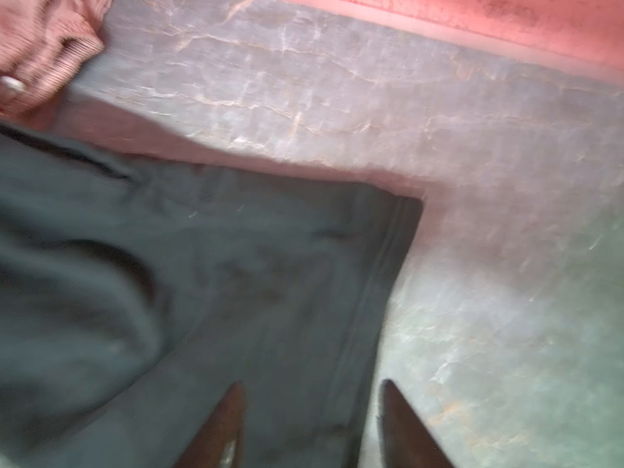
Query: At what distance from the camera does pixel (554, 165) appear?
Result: 24.9 cm
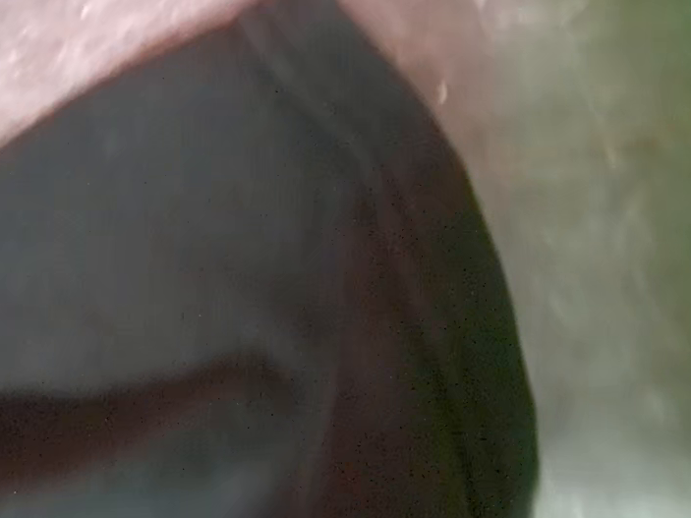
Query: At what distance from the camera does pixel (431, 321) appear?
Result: 15.3 cm
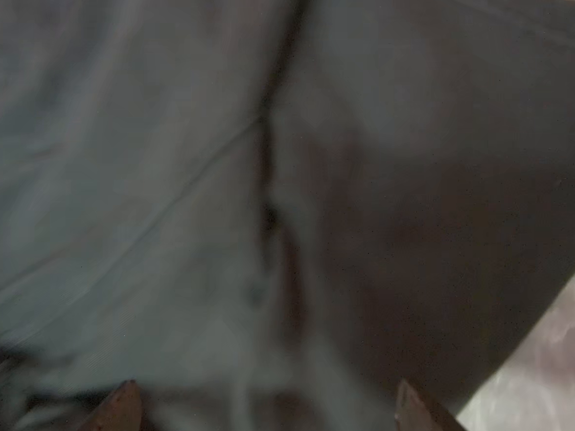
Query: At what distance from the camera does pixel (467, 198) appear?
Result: 16.8 cm
